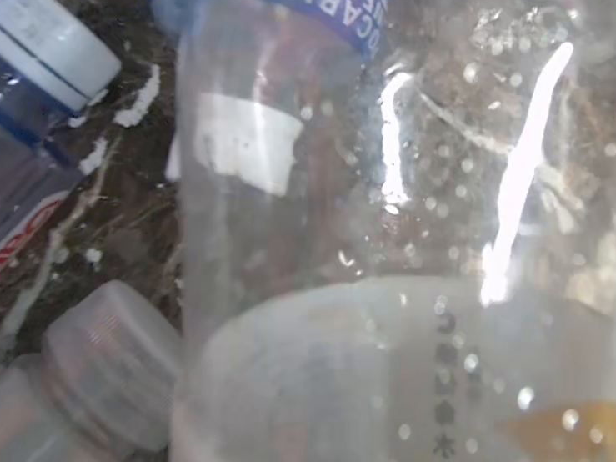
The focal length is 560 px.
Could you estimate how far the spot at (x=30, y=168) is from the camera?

14.8 cm

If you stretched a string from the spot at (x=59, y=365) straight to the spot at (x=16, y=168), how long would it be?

4.4 cm

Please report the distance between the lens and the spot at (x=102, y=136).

19.3 cm

